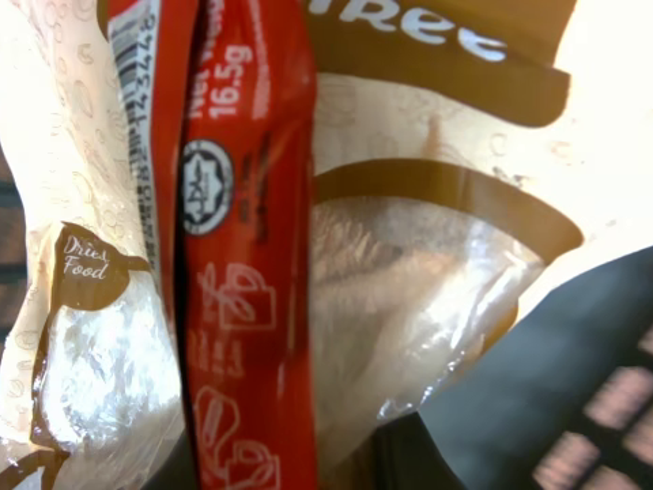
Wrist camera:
What is the depth value of the spot at pixel (178, 466)?
=> 5.8 centimeters
The spot at pixel (533, 403) — depth?
=> 21.3 centimeters
Which is nearer in depth, the spot at pixel (621, 462) or the spot at pixel (498, 350)?
=> the spot at pixel (621, 462)
